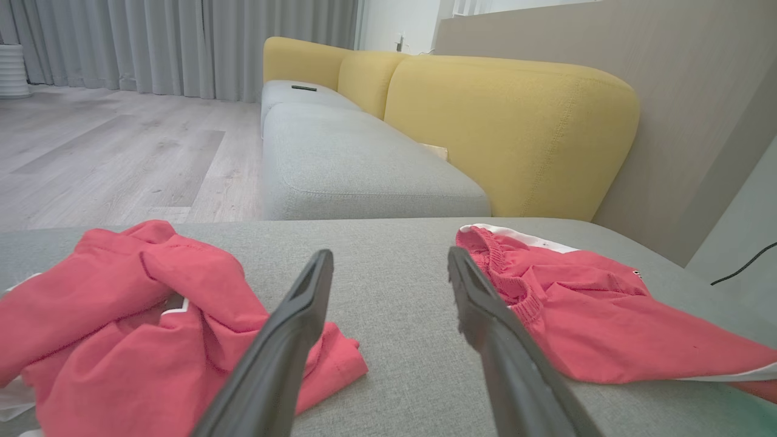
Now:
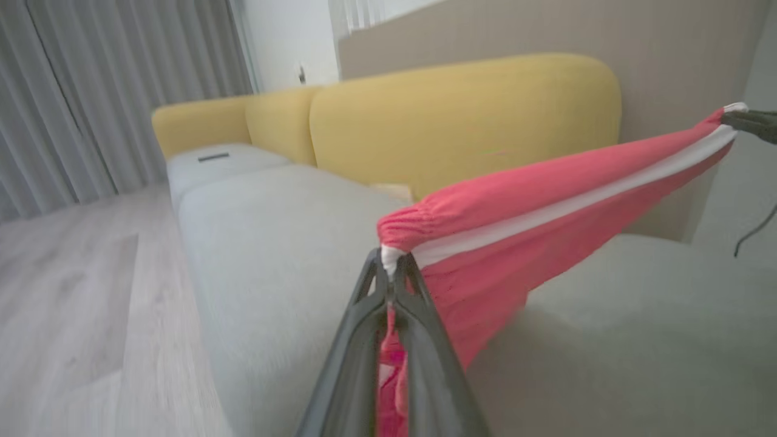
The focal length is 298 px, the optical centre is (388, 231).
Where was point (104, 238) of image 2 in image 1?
[198, 125]
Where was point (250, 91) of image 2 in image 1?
[351, 48]
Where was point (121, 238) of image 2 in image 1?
[211, 130]
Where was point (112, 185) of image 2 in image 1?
[213, 91]
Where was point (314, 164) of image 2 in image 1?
[381, 117]
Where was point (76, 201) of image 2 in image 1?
[182, 94]
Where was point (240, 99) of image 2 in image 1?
[341, 50]
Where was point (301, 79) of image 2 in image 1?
[398, 47]
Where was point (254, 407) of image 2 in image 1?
[286, 214]
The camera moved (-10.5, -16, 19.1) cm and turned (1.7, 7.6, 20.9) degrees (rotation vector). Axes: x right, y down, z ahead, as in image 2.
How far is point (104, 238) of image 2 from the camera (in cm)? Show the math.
Match in image 1: (198, 125)
Lens distortion: too large to triangulate
Depth by eye ≈ 170.5 cm
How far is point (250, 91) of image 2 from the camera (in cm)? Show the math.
Match in image 1: (351, 48)
Lens distortion: small
With the camera's turn undone = (351, 48) rotated by (-1.7, -7.6, -20.9) degrees = (248, 86)
Disparity in y = 86 − 91 = -5 px, too small to triangulate
Depth by eye ≈ 307.0 cm
